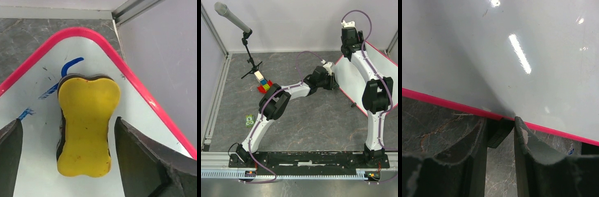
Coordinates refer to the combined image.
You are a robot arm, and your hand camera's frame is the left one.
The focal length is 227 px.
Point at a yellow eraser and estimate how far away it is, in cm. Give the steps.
Position in the image: (86, 124)
Edges: (87, 175), (89, 77)
Span in the image = √((89 - 87)² + (175 - 77)²) = 98 px
Real span ≈ 6.4 cm
Distance from the camera = focal length · real span / span in the image = 227 · 6.4 / 98 = 14.8 cm
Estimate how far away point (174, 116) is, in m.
0.44
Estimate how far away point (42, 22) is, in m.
0.38
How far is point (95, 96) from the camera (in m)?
0.14
